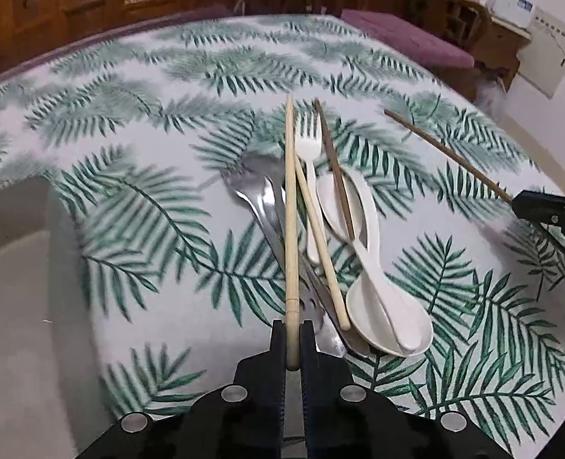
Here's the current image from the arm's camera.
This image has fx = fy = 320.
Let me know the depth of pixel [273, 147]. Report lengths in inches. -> 11.4
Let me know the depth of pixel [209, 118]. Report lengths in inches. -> 12.4
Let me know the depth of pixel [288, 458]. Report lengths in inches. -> 5.3
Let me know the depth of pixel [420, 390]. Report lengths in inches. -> 6.3
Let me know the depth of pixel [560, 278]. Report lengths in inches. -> 8.7
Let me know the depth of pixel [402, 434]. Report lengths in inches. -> 2.4
